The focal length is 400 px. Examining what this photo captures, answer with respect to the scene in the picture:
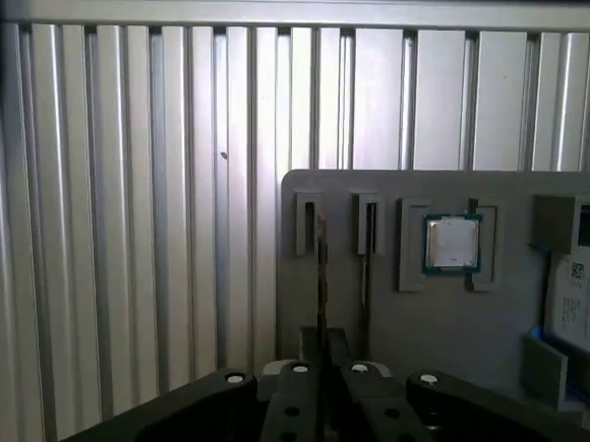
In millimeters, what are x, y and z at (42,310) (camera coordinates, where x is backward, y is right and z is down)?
(-260, -167, 59)

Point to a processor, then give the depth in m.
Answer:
[452, 245], 0.243 m

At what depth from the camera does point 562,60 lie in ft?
0.84

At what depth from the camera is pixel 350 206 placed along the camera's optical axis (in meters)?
0.25

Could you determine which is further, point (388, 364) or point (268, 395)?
point (388, 364)

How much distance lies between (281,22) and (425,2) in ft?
0.29

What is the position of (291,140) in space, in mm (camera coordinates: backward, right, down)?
(-254, -2, -50)

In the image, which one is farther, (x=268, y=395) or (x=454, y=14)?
(x=454, y=14)

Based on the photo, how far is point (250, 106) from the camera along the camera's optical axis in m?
0.25

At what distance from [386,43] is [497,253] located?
0.15 m

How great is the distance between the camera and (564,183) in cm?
25.3

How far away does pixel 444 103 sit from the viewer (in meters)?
0.26

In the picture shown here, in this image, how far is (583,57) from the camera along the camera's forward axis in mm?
255

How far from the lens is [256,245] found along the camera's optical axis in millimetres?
259

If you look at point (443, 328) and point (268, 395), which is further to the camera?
point (443, 328)

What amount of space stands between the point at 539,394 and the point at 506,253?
0.293 feet

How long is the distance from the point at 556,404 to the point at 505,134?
165mm

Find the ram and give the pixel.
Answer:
(319, 275)

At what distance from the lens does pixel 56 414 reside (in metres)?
0.27
